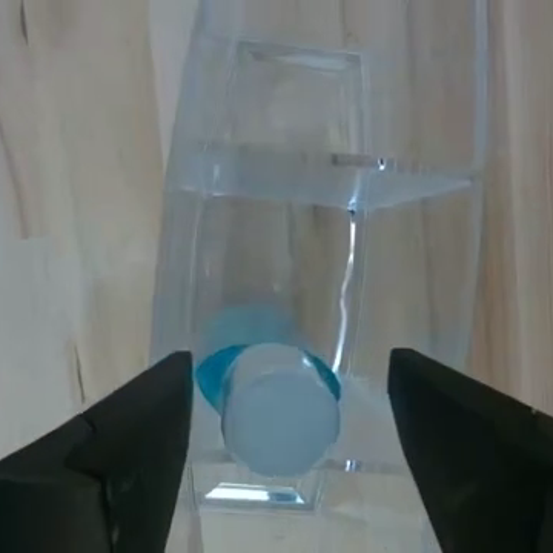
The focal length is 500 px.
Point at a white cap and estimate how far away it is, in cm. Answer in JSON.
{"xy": [281, 417], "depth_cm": 9.1}
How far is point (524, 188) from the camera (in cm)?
19.1
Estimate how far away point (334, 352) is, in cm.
19.1
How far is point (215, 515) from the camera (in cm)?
19.3
